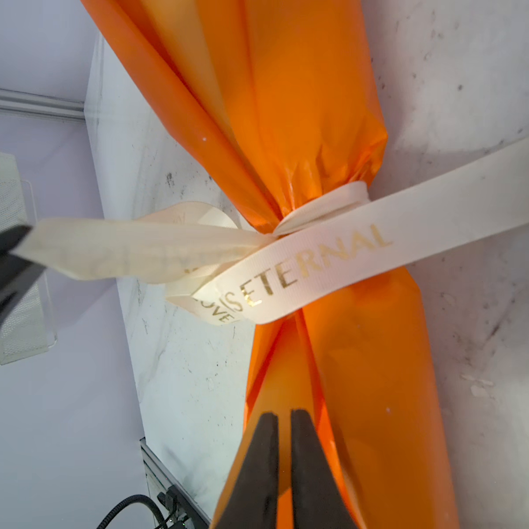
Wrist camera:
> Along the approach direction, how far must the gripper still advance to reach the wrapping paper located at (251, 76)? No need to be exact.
Close to 8 centimeters.
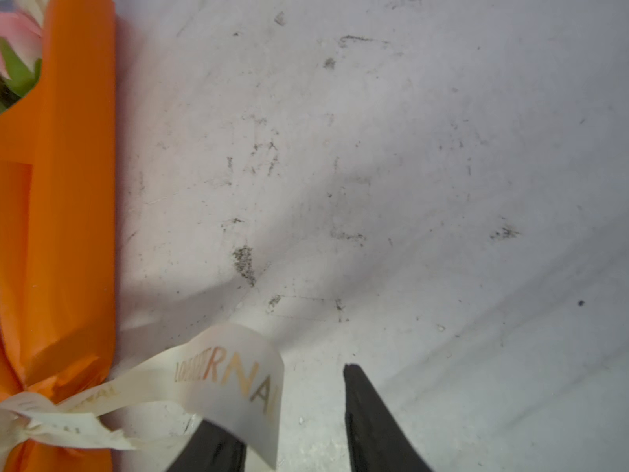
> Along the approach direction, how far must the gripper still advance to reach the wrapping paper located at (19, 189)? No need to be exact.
Close to 13 centimeters.
